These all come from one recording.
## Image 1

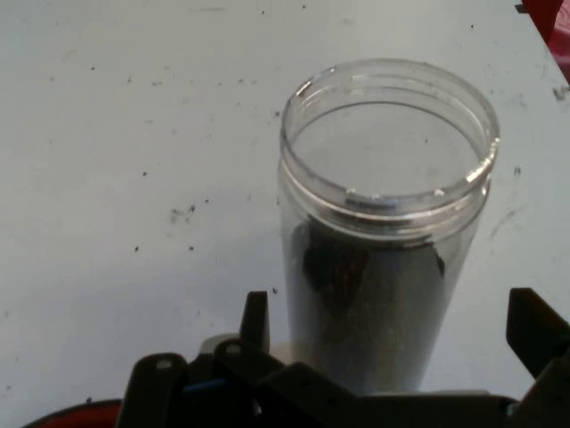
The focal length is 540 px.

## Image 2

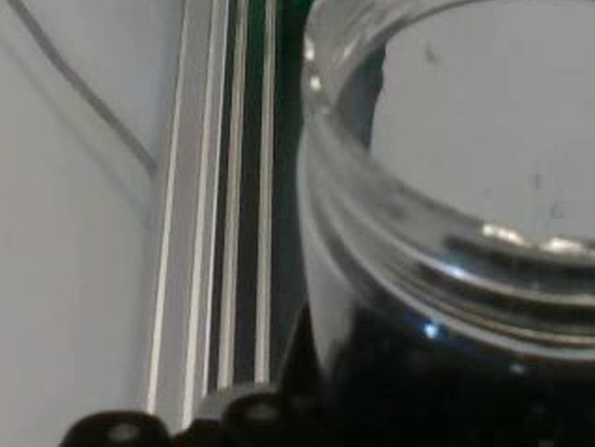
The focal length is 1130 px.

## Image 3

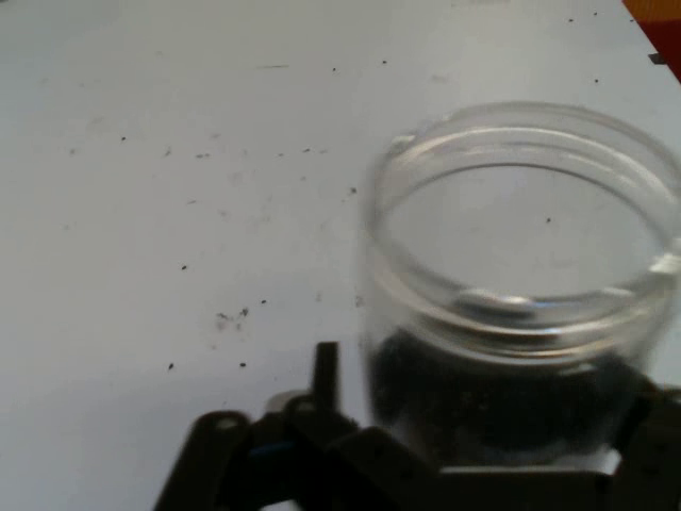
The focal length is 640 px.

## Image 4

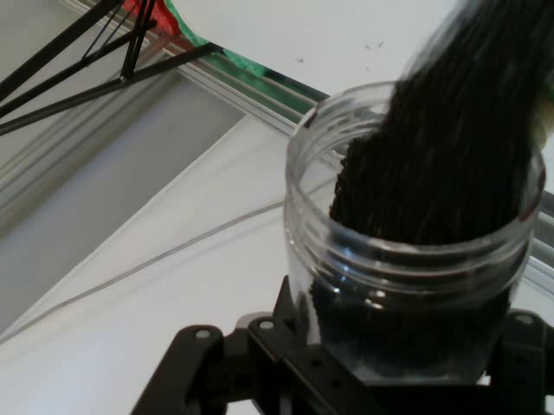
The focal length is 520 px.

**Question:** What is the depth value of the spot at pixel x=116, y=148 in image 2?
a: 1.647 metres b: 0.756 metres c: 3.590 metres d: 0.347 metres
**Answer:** b

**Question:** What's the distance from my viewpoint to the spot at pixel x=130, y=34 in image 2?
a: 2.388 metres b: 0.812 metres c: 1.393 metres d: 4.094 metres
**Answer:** b

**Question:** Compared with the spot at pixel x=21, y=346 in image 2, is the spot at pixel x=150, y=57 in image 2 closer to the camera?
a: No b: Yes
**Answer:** a

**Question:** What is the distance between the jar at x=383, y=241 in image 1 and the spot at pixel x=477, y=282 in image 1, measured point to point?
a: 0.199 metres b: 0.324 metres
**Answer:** a

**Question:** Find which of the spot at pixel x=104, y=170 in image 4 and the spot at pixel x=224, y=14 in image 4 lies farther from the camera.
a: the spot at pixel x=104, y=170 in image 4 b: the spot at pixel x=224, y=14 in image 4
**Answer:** a

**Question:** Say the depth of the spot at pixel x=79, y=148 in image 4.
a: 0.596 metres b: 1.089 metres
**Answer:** b

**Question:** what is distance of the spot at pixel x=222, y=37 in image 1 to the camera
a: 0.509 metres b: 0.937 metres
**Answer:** a

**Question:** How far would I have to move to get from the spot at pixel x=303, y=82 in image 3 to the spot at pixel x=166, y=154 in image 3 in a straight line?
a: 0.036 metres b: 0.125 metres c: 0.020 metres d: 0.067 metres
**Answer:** b

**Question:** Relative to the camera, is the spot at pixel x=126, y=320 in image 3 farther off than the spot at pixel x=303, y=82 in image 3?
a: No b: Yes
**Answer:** a

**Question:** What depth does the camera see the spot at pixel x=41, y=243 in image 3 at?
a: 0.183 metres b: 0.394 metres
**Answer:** b

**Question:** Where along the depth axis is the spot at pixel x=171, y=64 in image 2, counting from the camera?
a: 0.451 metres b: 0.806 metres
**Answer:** b

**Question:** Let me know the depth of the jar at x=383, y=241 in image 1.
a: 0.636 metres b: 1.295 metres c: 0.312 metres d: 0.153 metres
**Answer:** d

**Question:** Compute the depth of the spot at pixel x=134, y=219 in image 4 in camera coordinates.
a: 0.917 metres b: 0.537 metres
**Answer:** a

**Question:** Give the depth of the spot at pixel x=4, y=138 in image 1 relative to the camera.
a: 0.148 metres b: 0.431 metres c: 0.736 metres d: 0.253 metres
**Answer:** b

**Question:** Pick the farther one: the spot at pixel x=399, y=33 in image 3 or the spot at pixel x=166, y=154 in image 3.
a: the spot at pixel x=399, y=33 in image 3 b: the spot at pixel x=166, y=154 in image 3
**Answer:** a

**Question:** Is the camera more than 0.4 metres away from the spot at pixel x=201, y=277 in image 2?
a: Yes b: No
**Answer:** a

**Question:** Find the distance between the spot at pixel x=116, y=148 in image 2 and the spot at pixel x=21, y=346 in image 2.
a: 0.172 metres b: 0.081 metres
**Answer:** a

